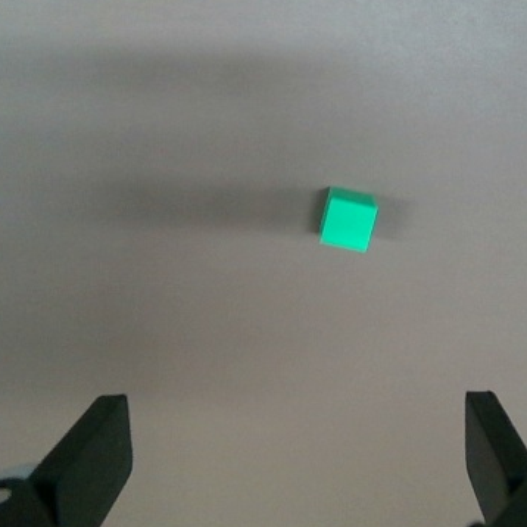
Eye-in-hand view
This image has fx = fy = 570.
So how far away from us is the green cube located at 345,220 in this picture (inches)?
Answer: 16.6 inches
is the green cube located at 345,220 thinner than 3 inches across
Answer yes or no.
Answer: yes
